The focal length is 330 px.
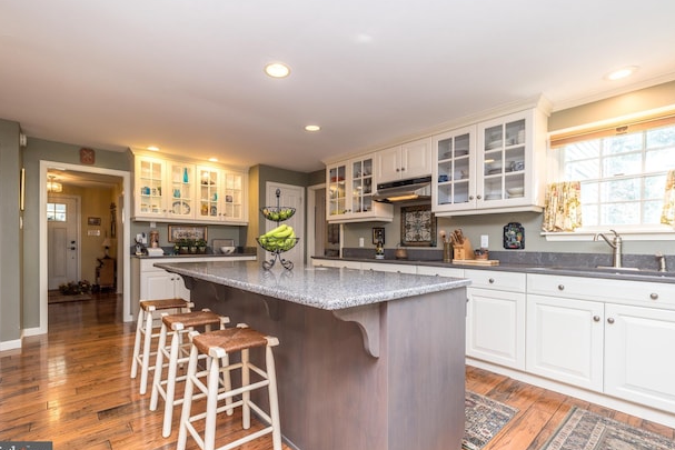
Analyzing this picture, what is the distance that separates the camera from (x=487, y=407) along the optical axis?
7.10 feet

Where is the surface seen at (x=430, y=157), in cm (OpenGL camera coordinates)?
(97, 70, -350)

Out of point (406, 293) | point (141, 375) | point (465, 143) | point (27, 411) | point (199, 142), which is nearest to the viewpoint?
point (406, 293)

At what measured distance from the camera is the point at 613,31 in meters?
1.89

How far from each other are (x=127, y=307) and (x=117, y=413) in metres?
2.74

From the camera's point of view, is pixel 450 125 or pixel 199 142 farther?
pixel 199 142

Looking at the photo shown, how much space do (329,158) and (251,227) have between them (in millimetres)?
1688

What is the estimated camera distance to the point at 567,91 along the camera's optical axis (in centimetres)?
264

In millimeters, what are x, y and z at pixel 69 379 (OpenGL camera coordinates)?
(-2040, -1176, -2493)

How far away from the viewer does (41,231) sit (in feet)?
12.6

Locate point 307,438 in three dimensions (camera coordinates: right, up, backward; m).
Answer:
(-0.15, -1.05, -1.63)

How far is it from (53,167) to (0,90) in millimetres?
1692

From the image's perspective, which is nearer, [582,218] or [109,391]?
[109,391]

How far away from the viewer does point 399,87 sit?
2.57 m

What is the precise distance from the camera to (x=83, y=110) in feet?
9.81

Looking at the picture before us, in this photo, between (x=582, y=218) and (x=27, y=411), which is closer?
(x=27, y=411)

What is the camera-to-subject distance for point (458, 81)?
248cm

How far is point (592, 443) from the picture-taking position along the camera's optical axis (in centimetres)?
179

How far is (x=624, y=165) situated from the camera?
8.83 ft

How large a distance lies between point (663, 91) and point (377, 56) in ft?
6.88

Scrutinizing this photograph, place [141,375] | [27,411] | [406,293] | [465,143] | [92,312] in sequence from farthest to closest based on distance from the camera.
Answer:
1. [92,312]
2. [465,143]
3. [141,375]
4. [27,411]
5. [406,293]

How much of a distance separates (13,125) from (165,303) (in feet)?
8.57

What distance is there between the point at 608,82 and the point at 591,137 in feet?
1.42
